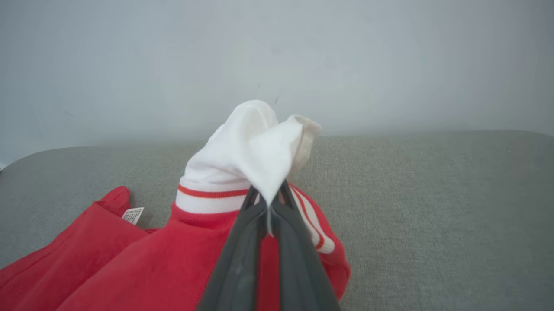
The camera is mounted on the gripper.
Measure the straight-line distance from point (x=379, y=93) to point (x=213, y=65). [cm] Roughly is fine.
31 centimetres
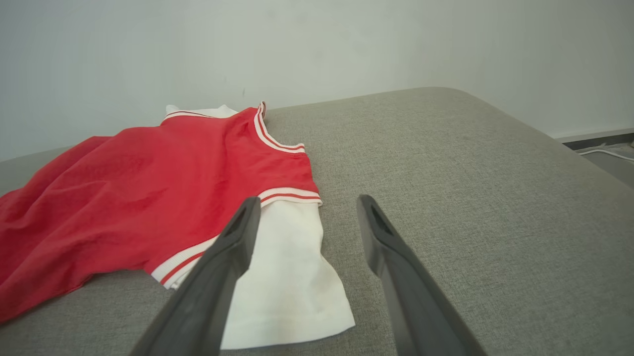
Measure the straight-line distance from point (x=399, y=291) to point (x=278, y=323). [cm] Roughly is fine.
11 centimetres
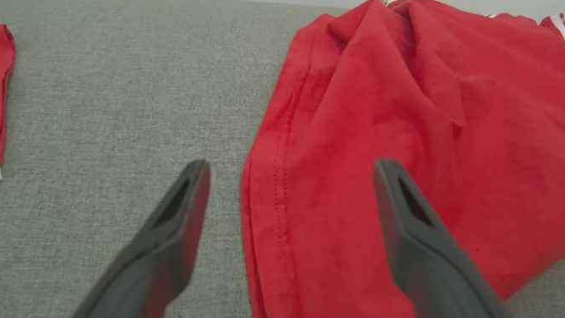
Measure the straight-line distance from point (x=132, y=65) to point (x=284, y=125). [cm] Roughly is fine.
11 centimetres
